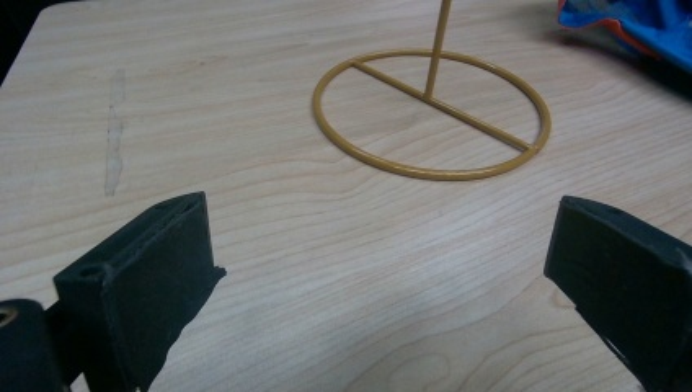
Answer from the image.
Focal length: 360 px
Determine whether the spot at (227, 319) is positioned farther from the camera than the spot at (521, 169). Write 1 for yes and 0 for no.
=> 0
More than 0.05 m between the camera and the spot at (346, 330)? Write 1 for yes and 0 for no.
=> 1
Next, the distance between the spot at (292, 188) and the spot at (227, 319). Answer in a sentence.
=> Going straight from the spot at (292, 188) to the spot at (227, 319) covers 0.075 m.
